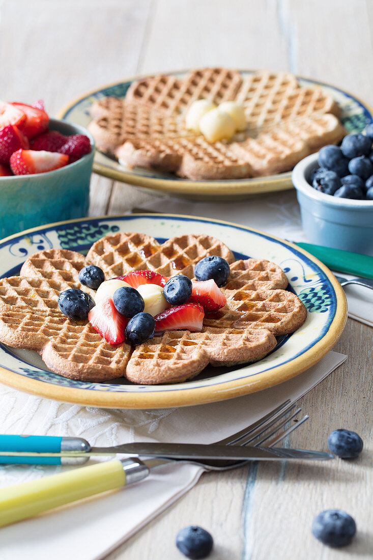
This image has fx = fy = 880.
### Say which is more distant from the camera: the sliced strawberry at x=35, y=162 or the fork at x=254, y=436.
the sliced strawberry

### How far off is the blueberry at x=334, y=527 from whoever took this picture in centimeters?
~35 centimeters

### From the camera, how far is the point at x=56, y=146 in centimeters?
~51 centimeters

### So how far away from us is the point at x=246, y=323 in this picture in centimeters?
~42 centimeters

